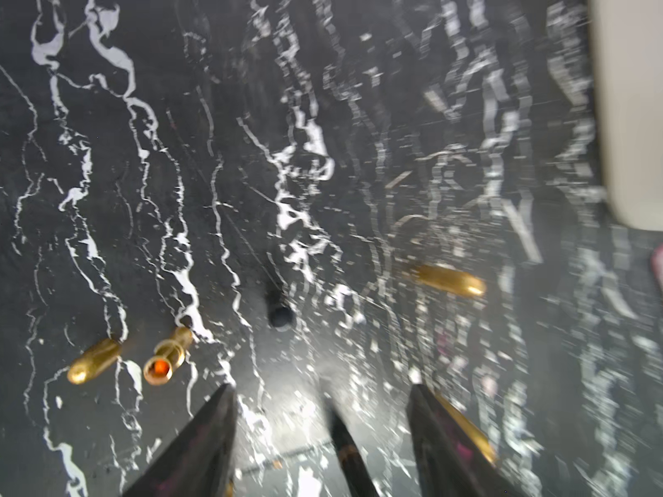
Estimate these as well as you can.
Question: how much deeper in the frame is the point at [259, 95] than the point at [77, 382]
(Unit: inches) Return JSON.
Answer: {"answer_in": 2.1}

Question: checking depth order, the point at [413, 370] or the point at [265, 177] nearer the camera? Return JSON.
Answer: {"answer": "point at [265, 177]"}

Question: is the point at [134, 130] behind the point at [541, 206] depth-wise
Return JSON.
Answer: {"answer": false}

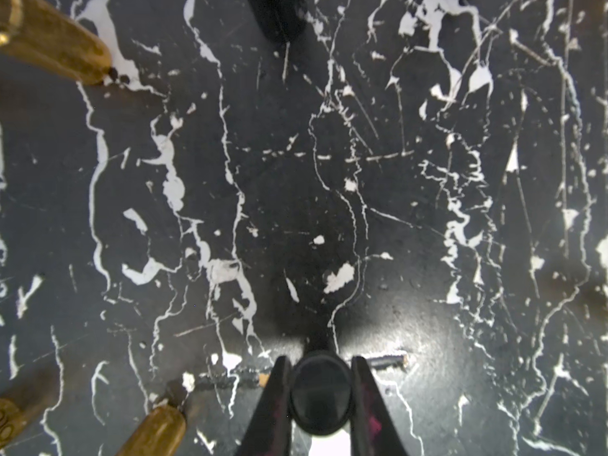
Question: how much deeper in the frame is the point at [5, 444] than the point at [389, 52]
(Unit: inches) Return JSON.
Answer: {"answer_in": 1.2}

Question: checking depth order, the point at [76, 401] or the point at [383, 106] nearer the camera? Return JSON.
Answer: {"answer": "point at [383, 106]"}

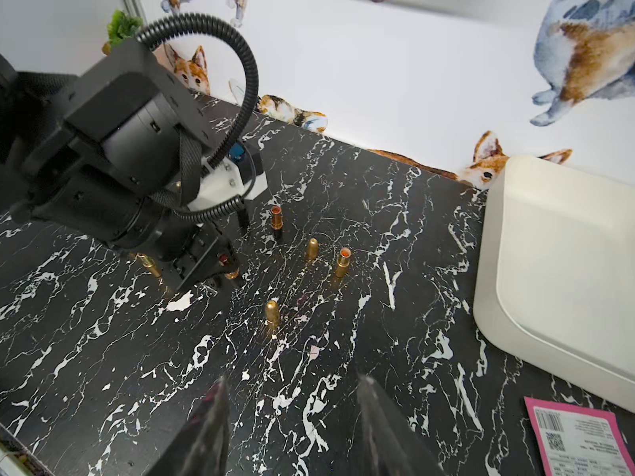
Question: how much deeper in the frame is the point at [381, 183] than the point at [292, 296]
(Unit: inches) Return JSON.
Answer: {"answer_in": 6.3}

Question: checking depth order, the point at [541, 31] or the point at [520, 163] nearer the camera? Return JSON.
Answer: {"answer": "point at [541, 31]"}

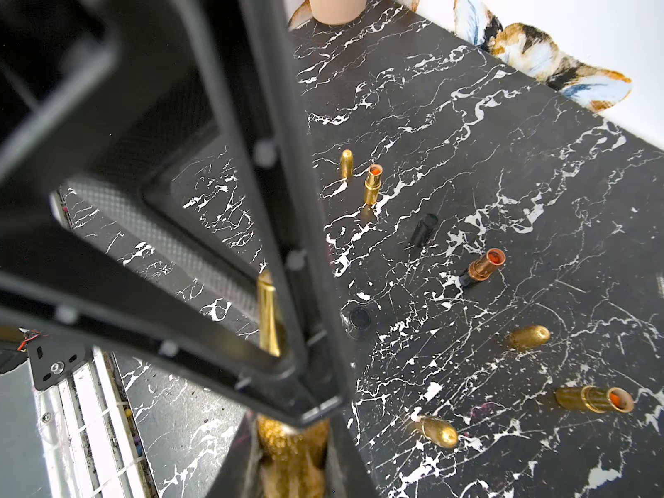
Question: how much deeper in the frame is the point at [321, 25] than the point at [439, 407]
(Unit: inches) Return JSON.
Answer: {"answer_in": 10.3}

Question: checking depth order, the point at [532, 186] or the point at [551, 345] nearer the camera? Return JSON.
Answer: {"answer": "point at [551, 345]"}

